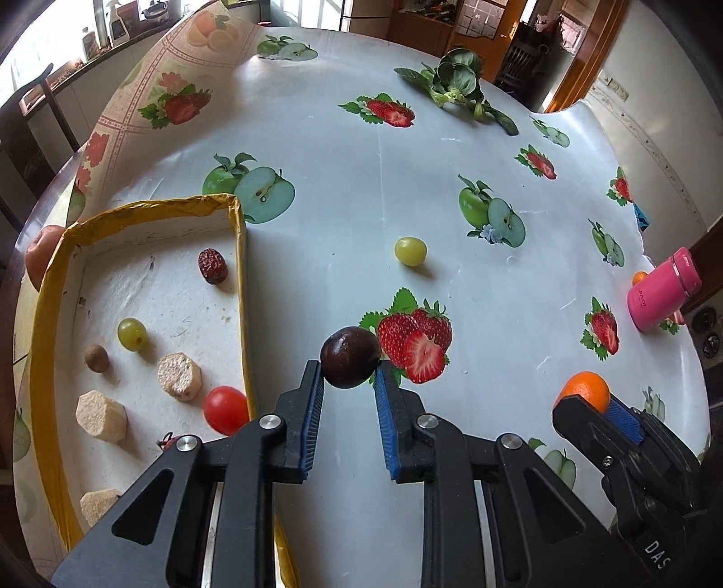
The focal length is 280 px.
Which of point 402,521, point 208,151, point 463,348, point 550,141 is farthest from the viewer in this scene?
point 550,141

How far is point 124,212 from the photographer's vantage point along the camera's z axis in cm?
17.2

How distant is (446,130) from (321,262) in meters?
0.245

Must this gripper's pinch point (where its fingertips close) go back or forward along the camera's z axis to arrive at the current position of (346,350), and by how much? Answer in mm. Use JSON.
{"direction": "back", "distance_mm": 19}

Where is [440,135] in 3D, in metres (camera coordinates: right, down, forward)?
(0.113, -0.198, 0.285)

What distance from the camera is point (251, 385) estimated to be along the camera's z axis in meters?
0.142

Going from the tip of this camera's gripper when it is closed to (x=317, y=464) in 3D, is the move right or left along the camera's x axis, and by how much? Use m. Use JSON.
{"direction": "left", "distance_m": 0.019}

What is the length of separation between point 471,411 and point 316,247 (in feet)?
0.583

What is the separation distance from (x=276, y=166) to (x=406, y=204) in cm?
13.0

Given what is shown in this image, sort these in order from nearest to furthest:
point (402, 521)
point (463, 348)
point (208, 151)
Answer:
point (402, 521) → point (463, 348) → point (208, 151)

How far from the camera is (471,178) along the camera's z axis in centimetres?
27.2

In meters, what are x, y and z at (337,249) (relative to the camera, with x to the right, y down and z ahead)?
(-0.008, -0.039, 0.225)

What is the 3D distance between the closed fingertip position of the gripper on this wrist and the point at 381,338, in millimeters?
75

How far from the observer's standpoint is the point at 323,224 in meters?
0.231

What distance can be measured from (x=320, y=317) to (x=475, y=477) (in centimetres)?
15.5

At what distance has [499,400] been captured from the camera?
0.611ft

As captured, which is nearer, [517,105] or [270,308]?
[270,308]

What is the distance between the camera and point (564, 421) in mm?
88

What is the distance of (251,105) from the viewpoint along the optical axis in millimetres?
251

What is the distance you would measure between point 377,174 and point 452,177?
0.282 ft

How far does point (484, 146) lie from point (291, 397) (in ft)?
1.237

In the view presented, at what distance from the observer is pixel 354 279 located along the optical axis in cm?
21.8

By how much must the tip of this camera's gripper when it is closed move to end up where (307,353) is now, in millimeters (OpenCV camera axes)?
(-27, 5, 59)

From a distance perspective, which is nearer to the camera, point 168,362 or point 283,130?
point 168,362

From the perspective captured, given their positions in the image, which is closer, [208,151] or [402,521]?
[402,521]

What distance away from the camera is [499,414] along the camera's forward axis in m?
0.181

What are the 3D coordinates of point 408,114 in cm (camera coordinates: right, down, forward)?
(7.5, -22.6, 28.6)
